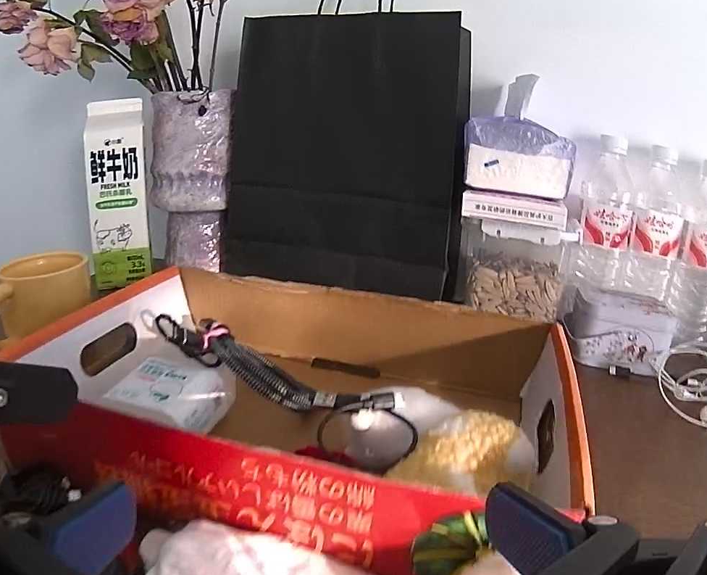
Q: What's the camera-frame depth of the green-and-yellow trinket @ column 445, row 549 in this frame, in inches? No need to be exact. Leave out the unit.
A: 8
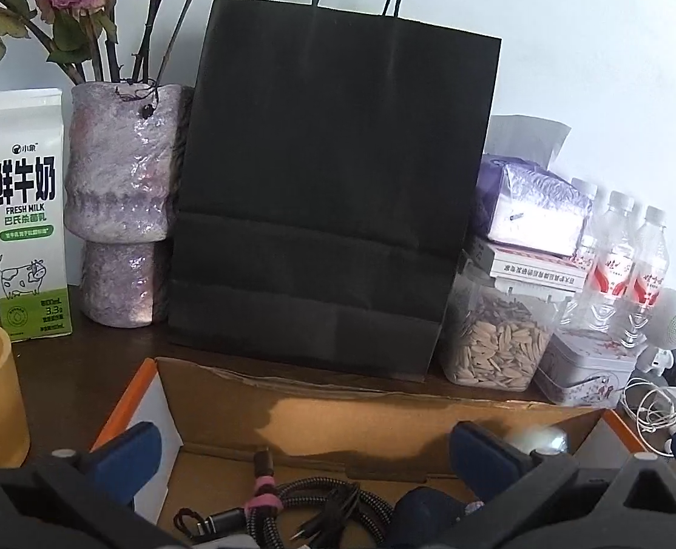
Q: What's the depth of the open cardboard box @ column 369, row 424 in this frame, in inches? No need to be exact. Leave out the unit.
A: 11
